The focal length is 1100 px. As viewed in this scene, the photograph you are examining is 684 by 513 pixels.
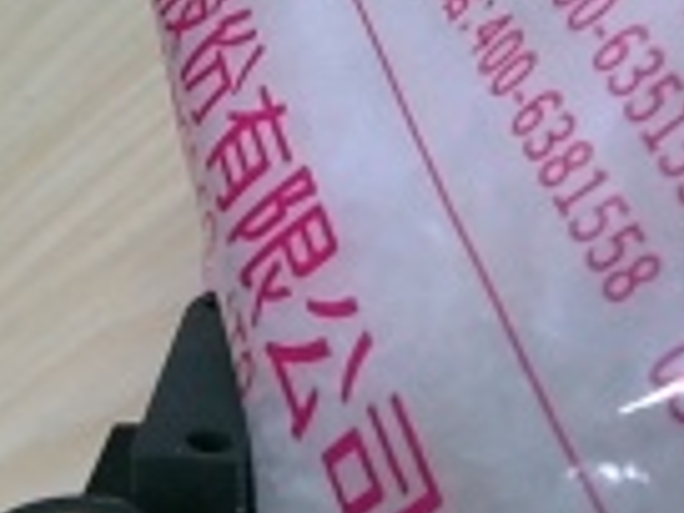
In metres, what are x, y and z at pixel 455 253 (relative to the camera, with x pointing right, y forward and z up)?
(0.008, 0.078, 0.000)

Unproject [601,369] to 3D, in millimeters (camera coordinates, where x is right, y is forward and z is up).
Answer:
(16, 69, -7)

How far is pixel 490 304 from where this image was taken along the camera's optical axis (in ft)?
0.245

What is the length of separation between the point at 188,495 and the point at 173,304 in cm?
12.9

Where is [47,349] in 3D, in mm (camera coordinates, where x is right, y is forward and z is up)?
(-55, 207, -18)

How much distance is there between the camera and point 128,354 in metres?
0.201

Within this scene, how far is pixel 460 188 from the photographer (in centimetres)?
8.0

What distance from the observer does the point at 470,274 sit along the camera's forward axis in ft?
0.251

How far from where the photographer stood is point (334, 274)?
3.22 inches

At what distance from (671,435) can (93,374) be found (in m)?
0.151

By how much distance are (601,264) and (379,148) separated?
0.070 feet

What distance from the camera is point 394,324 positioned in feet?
0.254

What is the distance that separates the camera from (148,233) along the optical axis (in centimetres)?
21.7

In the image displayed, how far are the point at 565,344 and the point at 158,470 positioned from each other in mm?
30

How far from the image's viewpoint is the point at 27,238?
226mm

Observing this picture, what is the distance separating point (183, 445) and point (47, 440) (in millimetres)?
122

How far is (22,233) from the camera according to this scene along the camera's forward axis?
0.227m
